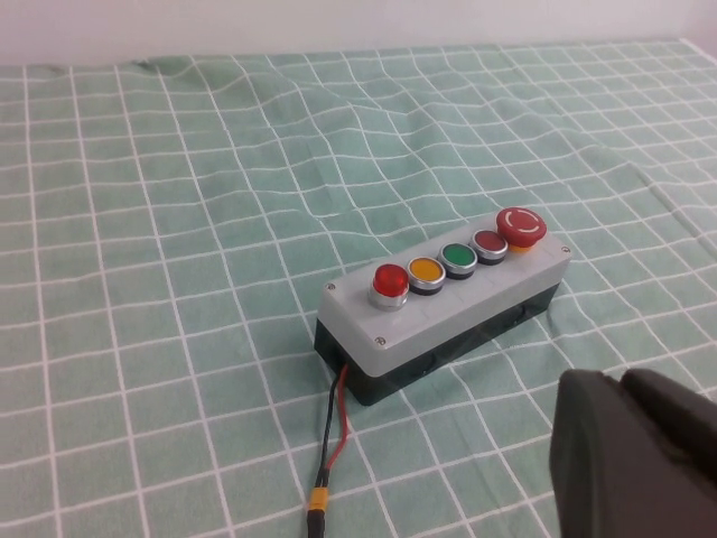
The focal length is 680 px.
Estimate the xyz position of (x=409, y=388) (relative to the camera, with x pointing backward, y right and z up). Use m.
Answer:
(-0.506, 0.043, -0.082)

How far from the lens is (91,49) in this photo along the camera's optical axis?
0.761 meters

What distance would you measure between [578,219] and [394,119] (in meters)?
0.237

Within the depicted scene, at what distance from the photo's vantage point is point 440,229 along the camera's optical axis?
2.112 feet

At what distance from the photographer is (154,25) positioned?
2.508 ft

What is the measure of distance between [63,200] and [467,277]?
0.372 metres

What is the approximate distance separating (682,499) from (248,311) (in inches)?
19.01

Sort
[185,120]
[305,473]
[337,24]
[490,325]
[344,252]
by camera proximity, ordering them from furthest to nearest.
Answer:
1. [337,24]
2. [185,120]
3. [344,252]
4. [490,325]
5. [305,473]

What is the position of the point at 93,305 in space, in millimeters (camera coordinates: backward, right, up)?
(-534, -201, -21)

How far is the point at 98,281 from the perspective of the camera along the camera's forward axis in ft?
1.814

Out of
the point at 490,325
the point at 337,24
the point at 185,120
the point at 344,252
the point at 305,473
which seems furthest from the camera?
the point at 337,24

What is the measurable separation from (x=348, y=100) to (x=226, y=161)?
18.8 cm

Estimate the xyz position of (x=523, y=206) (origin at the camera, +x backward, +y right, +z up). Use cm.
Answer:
(-68.5, 17.4, 7.2)

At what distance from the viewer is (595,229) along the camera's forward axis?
66.7 centimetres

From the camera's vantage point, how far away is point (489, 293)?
19.53 inches

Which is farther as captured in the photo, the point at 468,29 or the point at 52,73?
the point at 468,29

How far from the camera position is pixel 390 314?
18.39 inches

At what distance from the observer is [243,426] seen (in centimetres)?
47.0

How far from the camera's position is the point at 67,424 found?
1.506 ft

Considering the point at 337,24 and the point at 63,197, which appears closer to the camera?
the point at 63,197

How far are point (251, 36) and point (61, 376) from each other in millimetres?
493

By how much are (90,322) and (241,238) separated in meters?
0.148
